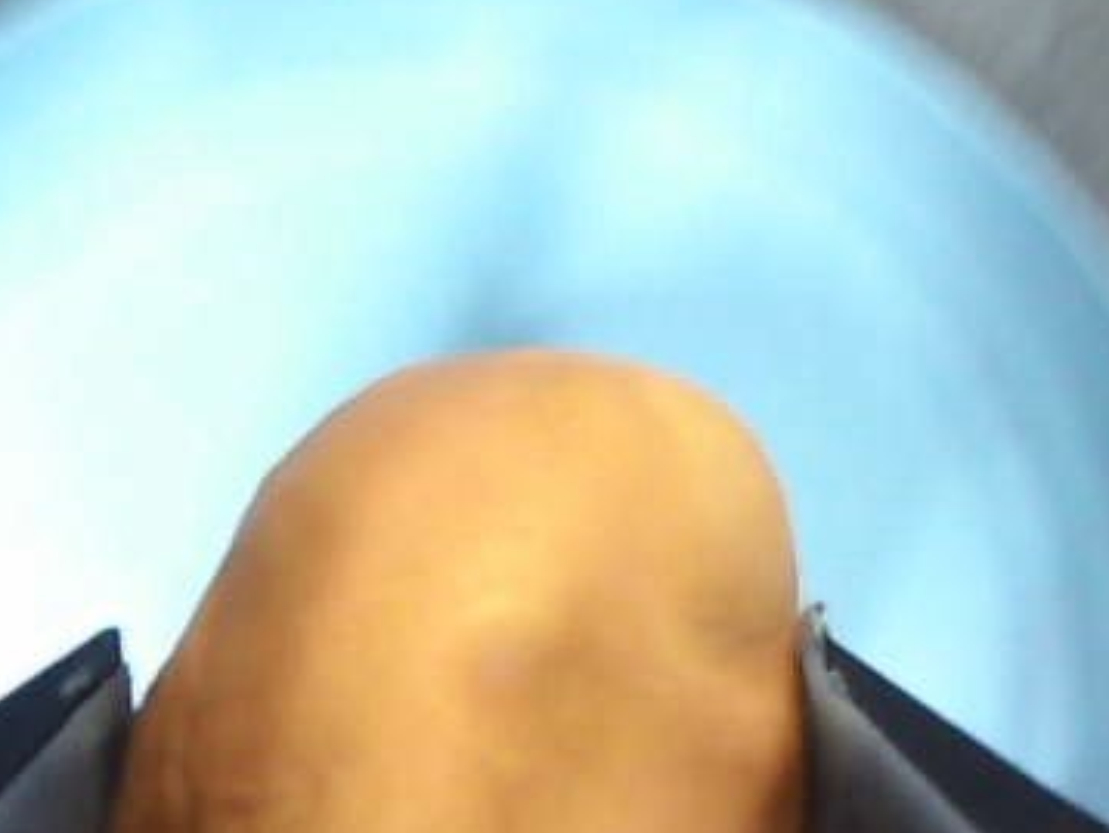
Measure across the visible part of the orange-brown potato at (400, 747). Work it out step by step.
Real span ≈ 5.5 cm
Edge pixels: (131, 747), (800, 747)
Span in the image = 800 − 131 = 669 px
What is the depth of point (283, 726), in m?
0.099
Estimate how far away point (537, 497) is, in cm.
10.6
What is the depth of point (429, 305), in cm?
19.3
